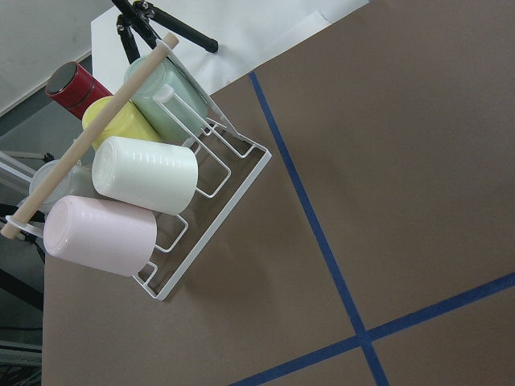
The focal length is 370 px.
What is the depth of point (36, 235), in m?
0.359
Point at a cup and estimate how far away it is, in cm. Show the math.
Pixel: (153, 176)
Edge pixels: (93, 164), (195, 184)
Size in pixels = √((195 − 93)² + (184 − 164)²) = 104 px
Real size ≈ 9.9 cm
Depth = focal length × real size ÷ size in pixels = 370 × 9.9 ÷ 104 = 35.2 cm
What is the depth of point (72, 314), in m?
0.499
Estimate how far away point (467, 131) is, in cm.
38.6
